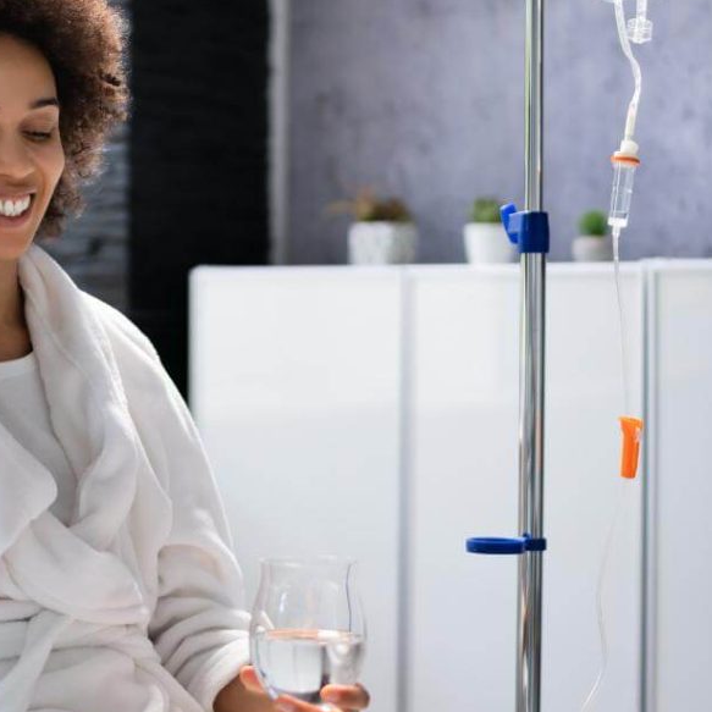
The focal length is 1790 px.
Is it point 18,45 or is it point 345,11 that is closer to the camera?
point 18,45

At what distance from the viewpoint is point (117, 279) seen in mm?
3645

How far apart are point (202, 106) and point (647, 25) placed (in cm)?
200

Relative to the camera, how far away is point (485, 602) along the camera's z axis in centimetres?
327

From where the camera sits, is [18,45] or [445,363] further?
[445,363]

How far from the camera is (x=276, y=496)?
3486mm

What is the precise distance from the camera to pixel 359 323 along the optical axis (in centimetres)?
339

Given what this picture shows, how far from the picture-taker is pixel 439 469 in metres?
3.31

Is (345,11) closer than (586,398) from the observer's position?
No

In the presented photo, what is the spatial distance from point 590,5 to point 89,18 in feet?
5.88

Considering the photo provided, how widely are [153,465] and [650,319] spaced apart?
4.26 ft

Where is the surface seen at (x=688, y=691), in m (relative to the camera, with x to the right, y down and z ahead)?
(0.56, 0.57, 3.07)

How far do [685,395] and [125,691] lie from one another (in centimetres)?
147

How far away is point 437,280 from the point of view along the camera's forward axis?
10.9 feet

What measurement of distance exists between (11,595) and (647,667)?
158 cm

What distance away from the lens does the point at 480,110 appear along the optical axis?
379 cm

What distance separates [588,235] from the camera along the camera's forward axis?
3369mm

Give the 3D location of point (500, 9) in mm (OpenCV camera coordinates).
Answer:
(301, -727, 3775)

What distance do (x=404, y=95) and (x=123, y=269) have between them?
2.45 feet

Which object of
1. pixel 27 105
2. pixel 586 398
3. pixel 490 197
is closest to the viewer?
pixel 27 105

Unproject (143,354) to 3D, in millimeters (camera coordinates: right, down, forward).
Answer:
(-251, -1, 2111)

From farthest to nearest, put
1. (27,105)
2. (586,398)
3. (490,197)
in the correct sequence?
(490,197), (586,398), (27,105)

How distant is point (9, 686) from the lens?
68.4 inches
